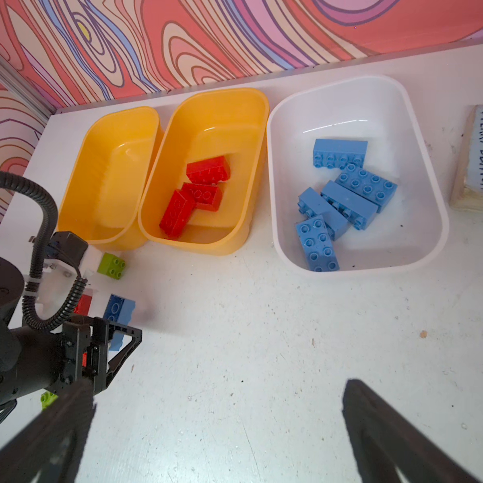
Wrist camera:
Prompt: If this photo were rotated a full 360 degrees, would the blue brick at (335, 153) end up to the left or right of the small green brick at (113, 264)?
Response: right

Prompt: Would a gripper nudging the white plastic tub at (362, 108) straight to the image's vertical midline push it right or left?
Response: left

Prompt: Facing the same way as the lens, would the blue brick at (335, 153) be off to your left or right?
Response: right

